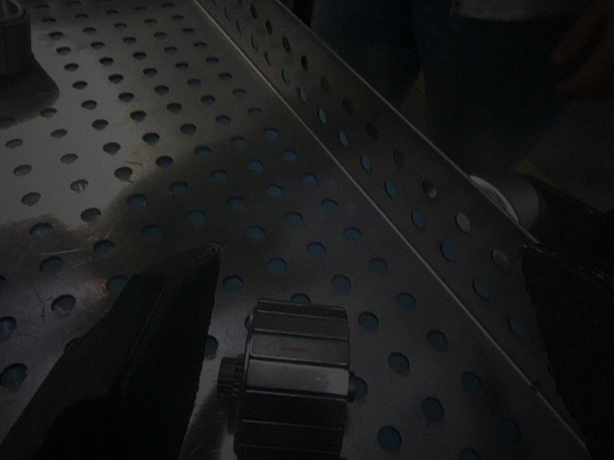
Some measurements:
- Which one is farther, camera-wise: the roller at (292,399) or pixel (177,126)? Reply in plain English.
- My answer is pixel (177,126).
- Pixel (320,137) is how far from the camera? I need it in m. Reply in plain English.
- Approximately 0.197 metres.
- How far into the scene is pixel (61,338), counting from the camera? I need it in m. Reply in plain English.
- About 0.125 metres.
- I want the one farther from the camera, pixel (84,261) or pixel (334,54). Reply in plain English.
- It would be pixel (334,54).
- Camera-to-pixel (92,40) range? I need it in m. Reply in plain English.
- Roughly 0.220 metres from the viewpoint.
